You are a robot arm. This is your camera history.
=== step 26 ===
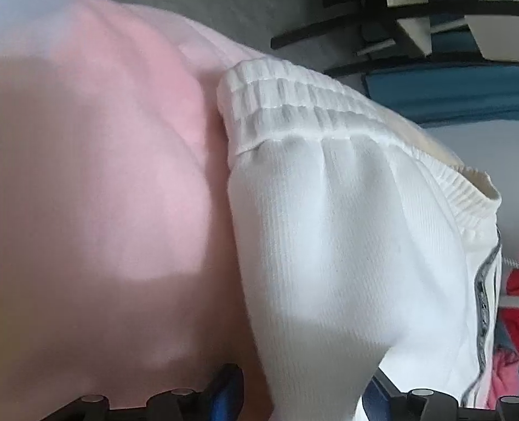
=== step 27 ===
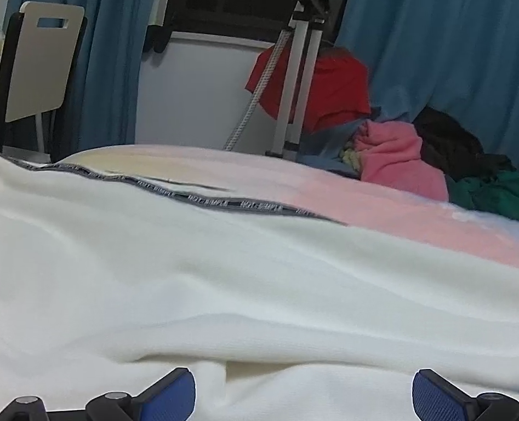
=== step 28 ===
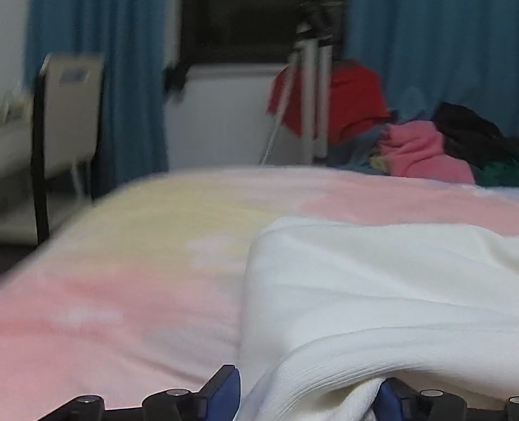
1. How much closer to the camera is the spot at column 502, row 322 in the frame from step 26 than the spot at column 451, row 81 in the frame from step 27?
0.29 metres.
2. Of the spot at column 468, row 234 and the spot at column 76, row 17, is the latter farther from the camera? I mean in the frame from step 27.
Yes.
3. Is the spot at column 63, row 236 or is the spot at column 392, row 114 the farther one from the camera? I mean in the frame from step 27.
The spot at column 392, row 114.
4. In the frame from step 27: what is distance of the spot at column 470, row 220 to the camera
0.59 metres.
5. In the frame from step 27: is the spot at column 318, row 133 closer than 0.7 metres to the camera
No.
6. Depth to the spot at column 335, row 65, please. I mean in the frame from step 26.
1.61 metres.
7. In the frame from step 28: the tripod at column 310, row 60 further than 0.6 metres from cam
Yes.
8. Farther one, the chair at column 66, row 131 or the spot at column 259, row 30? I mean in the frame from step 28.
The spot at column 259, row 30.
